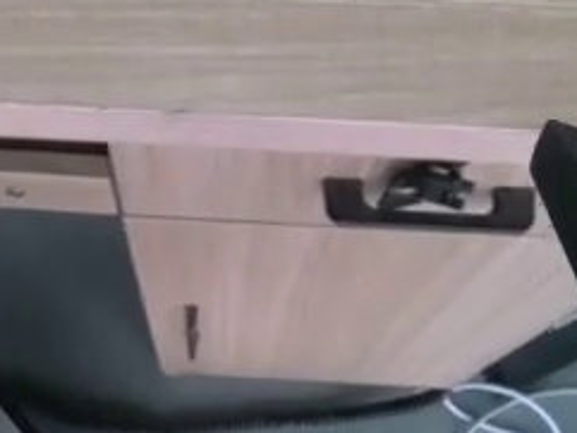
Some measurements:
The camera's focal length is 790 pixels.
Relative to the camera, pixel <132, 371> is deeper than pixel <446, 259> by 16.6 inches.
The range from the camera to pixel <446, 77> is 14.0 inches.
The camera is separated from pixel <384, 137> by 14.0 inches.
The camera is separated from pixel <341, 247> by 20.4 inches.
